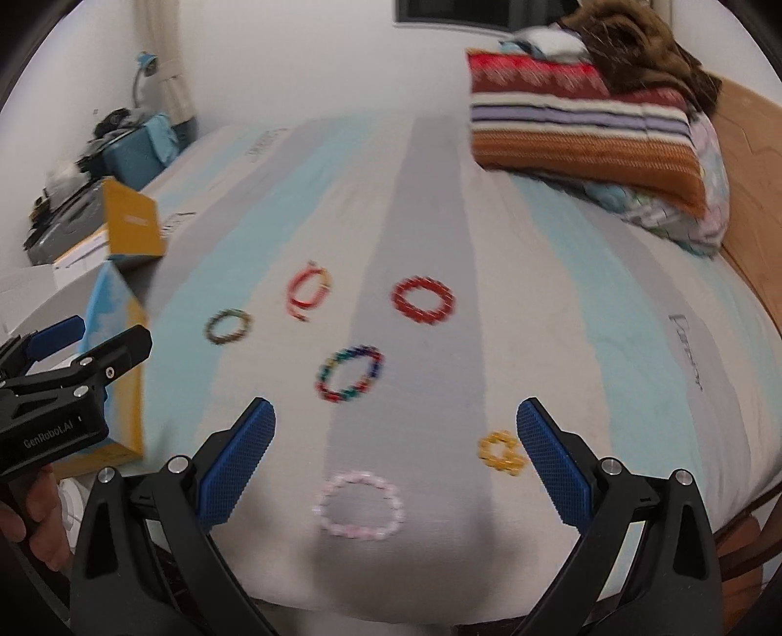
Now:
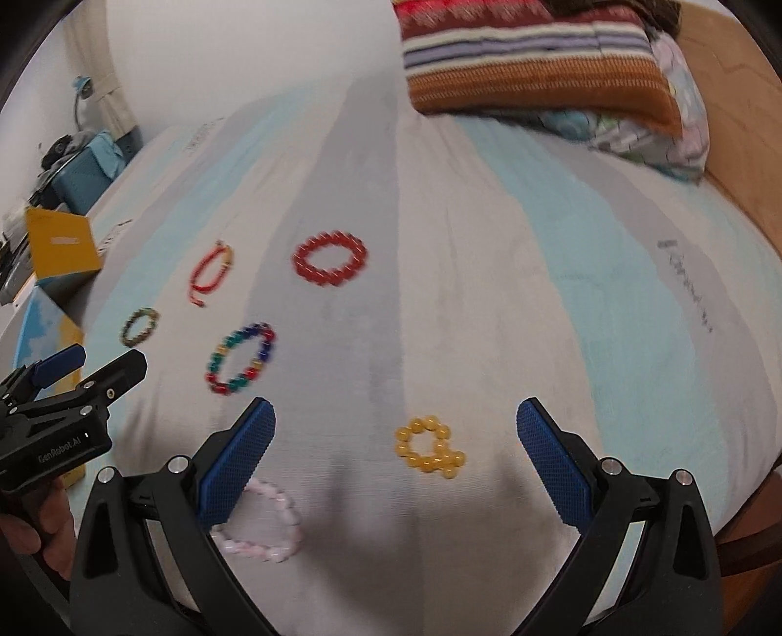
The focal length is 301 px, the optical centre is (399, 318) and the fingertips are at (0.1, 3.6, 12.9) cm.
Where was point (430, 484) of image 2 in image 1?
[502, 479]
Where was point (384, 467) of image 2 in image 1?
[470, 467]
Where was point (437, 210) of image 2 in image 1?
[505, 271]
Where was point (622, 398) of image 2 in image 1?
[630, 431]
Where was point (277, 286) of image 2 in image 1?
[379, 316]
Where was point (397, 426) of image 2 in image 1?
[480, 437]
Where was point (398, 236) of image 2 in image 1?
[477, 290]
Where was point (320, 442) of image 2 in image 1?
[421, 445]
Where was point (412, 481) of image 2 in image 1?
[489, 476]
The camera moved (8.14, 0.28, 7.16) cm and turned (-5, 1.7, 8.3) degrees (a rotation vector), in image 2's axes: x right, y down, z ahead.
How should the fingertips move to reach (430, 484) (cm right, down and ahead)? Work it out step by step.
Match in image 1: (502, 479)
Lens distortion: too large to triangulate
Estimated depth: about 16.7 cm
Right of the camera: about 1.9 cm
Down from the camera: about 10.3 cm
From the fingertips = (right, down, depth) - fingertips = (1.9, 10.3, 16.7) - (0.1, 3.6, 12.9) = (1.8, 6.7, 3.8) cm
Would closing now pinch that exact spot? no
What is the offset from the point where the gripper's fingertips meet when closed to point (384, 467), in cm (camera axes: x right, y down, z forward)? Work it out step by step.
Match in image 1: (470, 467)
Lens distortion: too large to triangulate
Estimated depth: about 17.5 cm
Right of the camera: about -0.9 cm
Down from the camera: about 9.5 cm
From the fingertips = (right, down, depth) - fingertips = (-0.9, 9.5, 17.5) - (0.1, 3.6, 12.9) = (-1.0, 5.9, 4.6) cm
Would closing now pinch that exact spot? no
